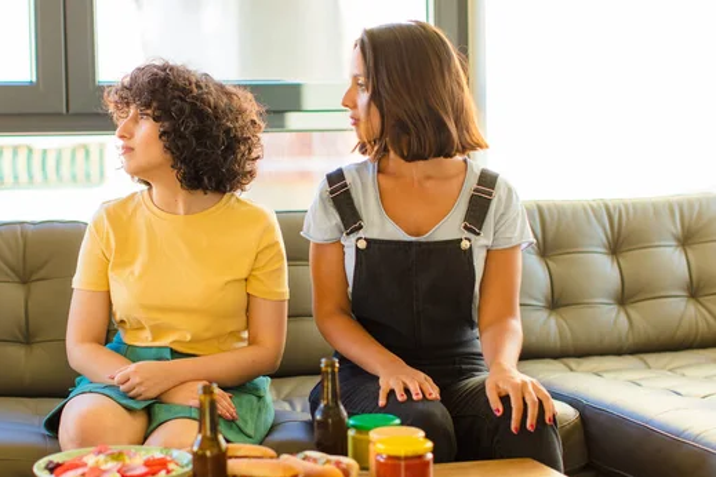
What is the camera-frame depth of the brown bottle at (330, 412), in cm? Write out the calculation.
Edges: (328, 357), (331, 454)
Physical size across the view: about 16.3 cm
Apparent size = sqrt((331 - 328)^2 + (454 - 357)^2) = 97 px
Focal length: about 1060 px
Distance = focal length * physical size / apparent size = 1060 * 16.3 / 97 = 178.1 cm
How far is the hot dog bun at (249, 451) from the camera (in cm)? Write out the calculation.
Edges: (226, 451), (275, 452)
Physical size across the view: about 8.1 cm
Apparent size = sqrt((275 - 226)^2 + (452 - 451)^2) = 49 px
Distance = focal length * physical size / apparent size = 1060 * 8.1 / 49 = 175.2 cm
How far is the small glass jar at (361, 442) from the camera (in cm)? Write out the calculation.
Edges: (368, 413), (368, 469)
Physical size across the view: about 9.3 cm
Apparent size = 469 - 413 = 56 px
Distance = focal length * physical size / apparent size = 1060 * 9.3 / 56 = 176.0 cm
